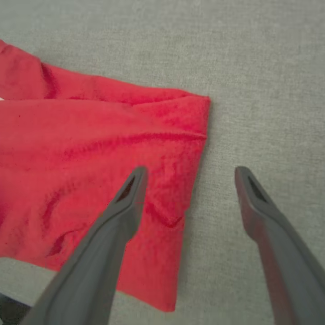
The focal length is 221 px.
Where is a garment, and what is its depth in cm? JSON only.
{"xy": [58, 158], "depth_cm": 16.9}
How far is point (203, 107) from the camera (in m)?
0.17
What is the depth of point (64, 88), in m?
0.19
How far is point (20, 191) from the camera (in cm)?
17.0
